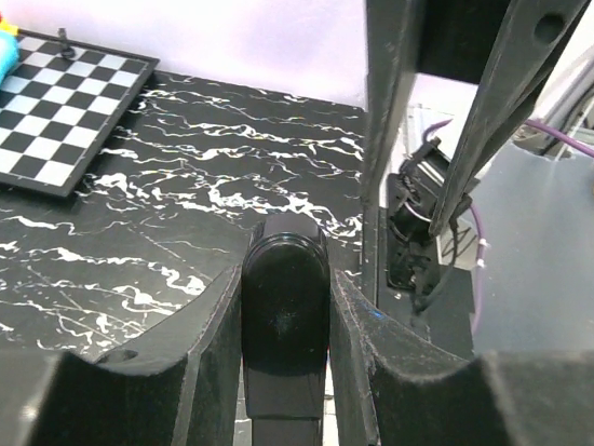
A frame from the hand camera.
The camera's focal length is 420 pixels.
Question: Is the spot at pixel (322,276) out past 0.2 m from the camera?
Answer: No.

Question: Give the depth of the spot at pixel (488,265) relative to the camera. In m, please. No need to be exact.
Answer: 0.59 m.

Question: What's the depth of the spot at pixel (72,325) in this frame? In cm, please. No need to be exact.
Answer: 45 cm from the camera.

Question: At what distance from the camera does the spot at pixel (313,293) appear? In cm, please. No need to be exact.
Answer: 13 cm or so.

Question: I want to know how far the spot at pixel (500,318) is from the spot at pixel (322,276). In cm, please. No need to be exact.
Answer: Best guess: 50 cm.

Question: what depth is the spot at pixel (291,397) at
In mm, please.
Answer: It's about 138 mm away.

